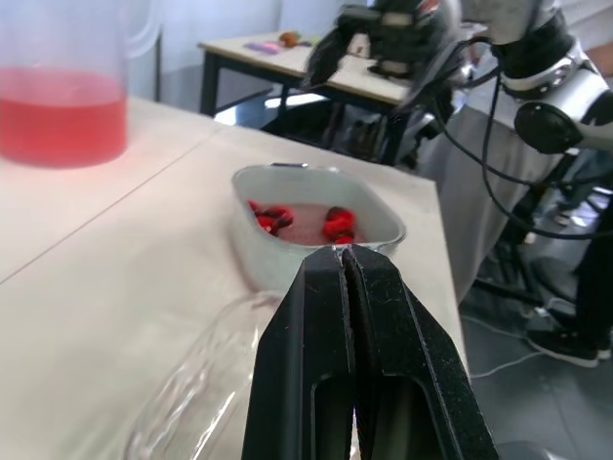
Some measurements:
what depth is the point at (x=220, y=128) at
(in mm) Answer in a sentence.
The point at (x=220, y=128) appears at a camera distance of 700 millimetres.
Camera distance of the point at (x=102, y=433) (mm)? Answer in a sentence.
The photo places the point at (x=102, y=433) at a depth of 234 millimetres.
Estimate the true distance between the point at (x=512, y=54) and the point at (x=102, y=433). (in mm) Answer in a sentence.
The straight-line distance between the point at (x=512, y=54) and the point at (x=102, y=433) is 431 millimetres.
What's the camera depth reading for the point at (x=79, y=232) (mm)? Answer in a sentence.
In this image, the depth of the point at (x=79, y=232) is roughly 393 millimetres.
